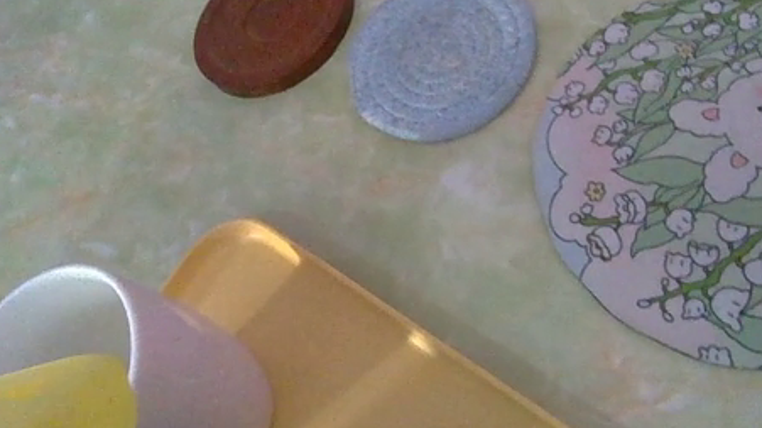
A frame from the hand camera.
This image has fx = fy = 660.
Prompt: Say the white cup is blown rightward. Does it drift toward the edge or the middle of the image?
Response: the middle

Prompt: Sorting the image centre and the white cup by x descending, which comes first, the object or the centre?
Response: the centre

